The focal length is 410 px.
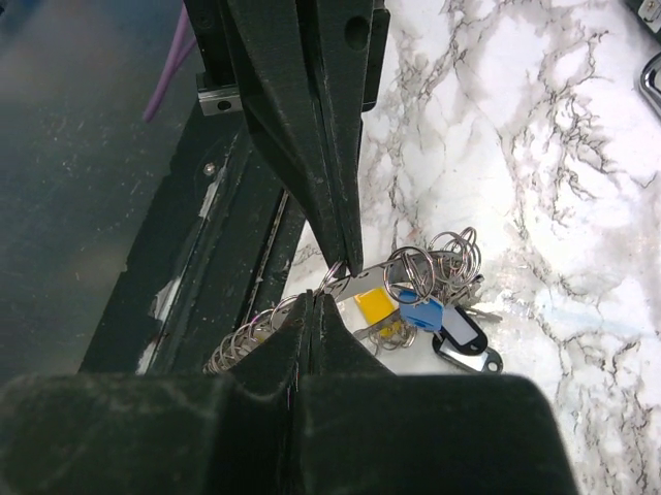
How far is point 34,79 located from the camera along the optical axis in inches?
19.66

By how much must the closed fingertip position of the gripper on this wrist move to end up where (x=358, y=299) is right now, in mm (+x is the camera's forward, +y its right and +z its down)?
(150, 25, 17)

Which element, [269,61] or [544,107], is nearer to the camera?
[269,61]

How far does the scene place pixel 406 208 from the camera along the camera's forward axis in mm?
329

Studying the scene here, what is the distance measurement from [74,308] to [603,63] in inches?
19.96

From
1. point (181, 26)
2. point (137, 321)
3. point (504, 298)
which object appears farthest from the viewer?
point (181, 26)

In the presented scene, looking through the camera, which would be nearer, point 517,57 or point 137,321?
point 137,321

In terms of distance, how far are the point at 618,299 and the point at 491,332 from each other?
87mm

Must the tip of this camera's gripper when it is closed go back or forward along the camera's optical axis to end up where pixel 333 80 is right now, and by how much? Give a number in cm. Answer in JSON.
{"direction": "back", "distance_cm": 2.2}

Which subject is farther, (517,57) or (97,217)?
(97,217)

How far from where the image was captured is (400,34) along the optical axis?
15.92 inches

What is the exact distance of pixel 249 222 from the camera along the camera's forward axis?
355 mm

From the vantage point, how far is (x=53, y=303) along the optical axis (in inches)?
14.29

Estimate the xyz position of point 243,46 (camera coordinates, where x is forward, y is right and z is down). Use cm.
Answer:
(13.8, -3.1, -6.9)

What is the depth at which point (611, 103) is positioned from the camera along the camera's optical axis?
326 mm

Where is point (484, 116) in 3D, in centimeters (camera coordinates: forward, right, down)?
(34.7, 13.0, -11.5)

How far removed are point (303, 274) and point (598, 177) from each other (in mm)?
239

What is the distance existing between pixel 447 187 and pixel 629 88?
0.561 ft

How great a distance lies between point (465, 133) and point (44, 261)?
0.406 meters

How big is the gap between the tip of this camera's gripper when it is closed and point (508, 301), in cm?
18.9

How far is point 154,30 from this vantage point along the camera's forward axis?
486 millimetres

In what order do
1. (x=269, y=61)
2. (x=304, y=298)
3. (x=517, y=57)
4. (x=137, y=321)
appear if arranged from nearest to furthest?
(x=269, y=61) < (x=304, y=298) < (x=137, y=321) < (x=517, y=57)

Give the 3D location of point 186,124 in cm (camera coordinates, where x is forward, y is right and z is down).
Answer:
(41.3, -15.0, -12.9)

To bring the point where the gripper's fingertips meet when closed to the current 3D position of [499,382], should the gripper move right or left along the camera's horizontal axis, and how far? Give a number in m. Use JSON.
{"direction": "right", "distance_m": 0.020}

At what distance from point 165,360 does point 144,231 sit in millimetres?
124

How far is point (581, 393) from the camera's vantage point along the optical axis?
0.255 metres

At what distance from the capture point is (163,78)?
44.0 cm
